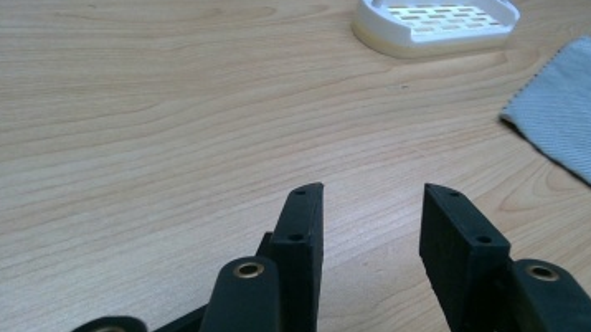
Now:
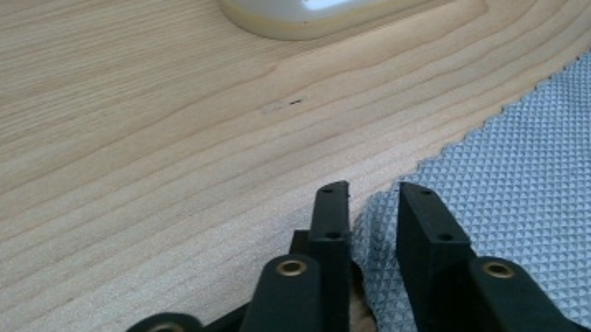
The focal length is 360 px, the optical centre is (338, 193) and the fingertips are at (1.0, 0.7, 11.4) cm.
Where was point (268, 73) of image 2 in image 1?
[387, 71]
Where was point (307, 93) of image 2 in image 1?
[410, 84]
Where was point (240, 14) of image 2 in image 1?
[370, 37]
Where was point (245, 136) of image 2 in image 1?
[381, 97]
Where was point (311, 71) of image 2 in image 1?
[410, 74]
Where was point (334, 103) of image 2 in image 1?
[426, 91]
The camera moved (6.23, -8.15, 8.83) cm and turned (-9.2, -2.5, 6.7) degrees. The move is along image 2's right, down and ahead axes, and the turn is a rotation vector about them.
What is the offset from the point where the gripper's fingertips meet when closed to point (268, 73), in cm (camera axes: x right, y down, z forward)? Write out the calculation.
Match in image 1: (387, 71)
Lens distortion: small
With the camera's turn undone = (387, 71) rotated by (9.2, 2.5, -6.7) degrees = (388, -5)
Parallax in x = 388 − 268 = 120 px
Pixels from centre = 388 − 338 = 50 px
Depth = (focal length × move right − pixels from centre × move ahead) / parallax = (360 × 6.23 − 50 × 8.83) / 120 = (2242.8 − 441.5) / 120 = 1801.3 / 120 = 15.0 cm
Right of the camera = (x − centre x) × depth / focal length = (268 − 338) × 15.0 / 360 = -2.9 cm
Down from the camera = (y − centre y) × depth / focal length = (73 − 193) × 15.0 / 360 = -5.0 cm
From the fingertips = (right, down, depth) − fingertips = (-2.9, -5.0, 15.0) − (1.0, 0.7, 11.4) = (-3.9, -5.7, 3.6) cm
If I closed now, would that point be between the fingertips? no
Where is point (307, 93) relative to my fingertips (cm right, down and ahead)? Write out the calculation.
Match in image 1: (410, 84)
Lens distortion: small
With the camera's turn undone = (410, 84) rotated by (9.2, 2.5, -6.7) degrees = (414, 6)
Parallax in x = 414 − 307 = 107 px
Pixels from centre = 414 − 338 = 76 px
Depth = (focal length × move right − pixels from centre × move ahead) / parallax = (360 × 6.23 − 76 × 8.83) / 107 = (2242.8 − 671.08) / 107 = 1571.72 / 107 = 14.7 cm
Right of the camera = (x − centre x) × depth / focal length = (307 − 338) × 14.7 / 360 = -1.3 cm
Down from the camera = (y − centre y) × depth / focal length = (93 − 193) × 14.7 / 360 = -4.1 cm
From the fingertips = (right, down, depth) − fingertips = (-1.3, -4.1, 14.7) − (1.0, 0.7, 11.4) = (-2.3, -4.8, 3.3) cm
If I closed now, would that point be between the fingertips? no
